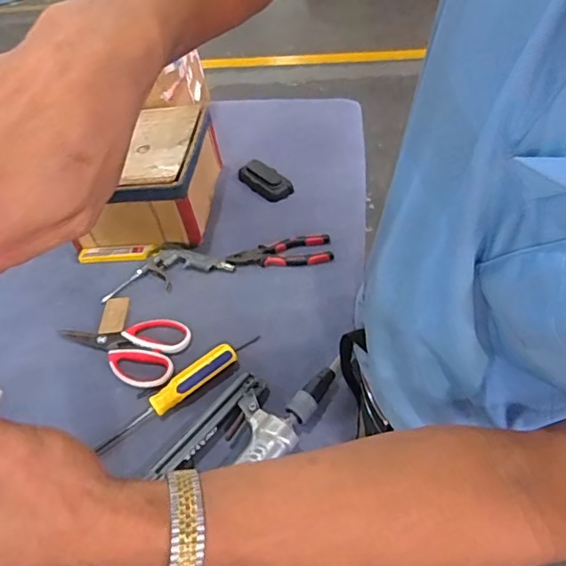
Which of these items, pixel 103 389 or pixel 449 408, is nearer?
pixel 449 408

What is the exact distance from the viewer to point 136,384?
646 mm

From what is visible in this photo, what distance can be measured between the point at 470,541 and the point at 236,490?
121 mm

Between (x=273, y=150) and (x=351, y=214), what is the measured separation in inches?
9.79

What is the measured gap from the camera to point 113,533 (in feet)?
0.793

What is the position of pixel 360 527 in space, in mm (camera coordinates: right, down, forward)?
(39, 123, 264)

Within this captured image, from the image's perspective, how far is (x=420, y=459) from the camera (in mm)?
287

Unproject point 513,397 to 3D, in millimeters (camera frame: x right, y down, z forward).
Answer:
(166, 82, 369)

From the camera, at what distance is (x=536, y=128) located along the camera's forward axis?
9.40 inches

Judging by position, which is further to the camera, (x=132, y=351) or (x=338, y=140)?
(x=338, y=140)

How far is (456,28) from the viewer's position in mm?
267

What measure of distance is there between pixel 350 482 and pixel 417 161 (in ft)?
0.684

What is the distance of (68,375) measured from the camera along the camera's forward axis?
668 mm

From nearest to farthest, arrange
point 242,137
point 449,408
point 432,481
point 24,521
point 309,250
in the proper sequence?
point 24,521 < point 432,481 < point 449,408 < point 309,250 < point 242,137

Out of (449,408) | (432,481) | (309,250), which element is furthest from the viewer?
(309,250)

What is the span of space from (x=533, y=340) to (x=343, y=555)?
5.83 inches

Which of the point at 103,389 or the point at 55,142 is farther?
the point at 103,389

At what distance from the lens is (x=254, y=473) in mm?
284

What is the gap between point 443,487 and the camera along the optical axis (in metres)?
0.274

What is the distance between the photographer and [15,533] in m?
0.228

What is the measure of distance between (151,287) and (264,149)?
38.9cm

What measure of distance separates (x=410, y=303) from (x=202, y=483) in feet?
0.640

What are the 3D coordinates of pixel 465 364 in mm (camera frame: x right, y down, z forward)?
(125, 55, 349)
